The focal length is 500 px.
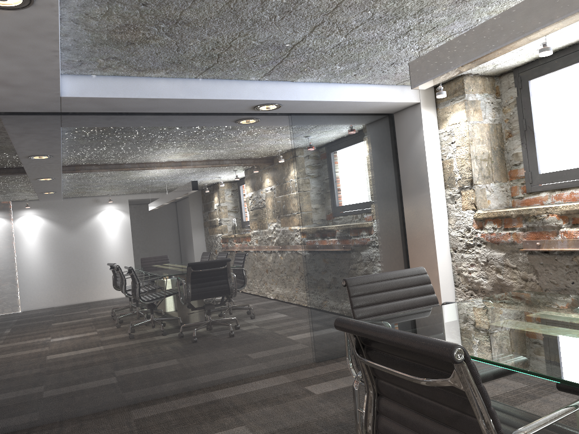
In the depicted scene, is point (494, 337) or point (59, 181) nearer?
point (494, 337)

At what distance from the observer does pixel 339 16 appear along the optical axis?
2565mm

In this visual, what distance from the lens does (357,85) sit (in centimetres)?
387

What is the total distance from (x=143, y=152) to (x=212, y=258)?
36.0 inches

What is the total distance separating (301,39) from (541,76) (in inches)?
77.4

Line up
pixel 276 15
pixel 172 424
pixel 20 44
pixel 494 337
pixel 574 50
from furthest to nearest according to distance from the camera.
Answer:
1. pixel 574 50
2. pixel 172 424
3. pixel 276 15
4. pixel 20 44
5. pixel 494 337

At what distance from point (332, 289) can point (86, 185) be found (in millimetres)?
2036

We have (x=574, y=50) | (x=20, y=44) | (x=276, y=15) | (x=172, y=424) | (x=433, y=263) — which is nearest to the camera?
(x=20, y=44)

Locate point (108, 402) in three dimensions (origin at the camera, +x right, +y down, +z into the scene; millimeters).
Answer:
(-1220, 1247, 3377)

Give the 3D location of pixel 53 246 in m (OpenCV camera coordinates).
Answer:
(-1.55, 0.19, 3.30)

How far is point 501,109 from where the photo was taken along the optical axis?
4.00 meters

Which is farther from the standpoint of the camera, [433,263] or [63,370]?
[433,263]

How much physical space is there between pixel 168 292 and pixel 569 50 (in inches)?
129

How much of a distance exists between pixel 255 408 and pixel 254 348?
0.74 m

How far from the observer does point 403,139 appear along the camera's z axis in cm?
434

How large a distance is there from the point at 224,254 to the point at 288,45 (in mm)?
1609

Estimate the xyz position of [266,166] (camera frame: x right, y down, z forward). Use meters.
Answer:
(-0.19, -0.40, 3.95)

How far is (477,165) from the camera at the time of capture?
153 inches

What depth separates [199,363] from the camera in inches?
143

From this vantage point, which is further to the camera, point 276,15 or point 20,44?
point 276,15

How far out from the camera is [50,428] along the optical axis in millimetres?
3137

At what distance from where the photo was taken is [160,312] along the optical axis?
3.55 meters

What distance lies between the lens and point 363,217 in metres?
4.26
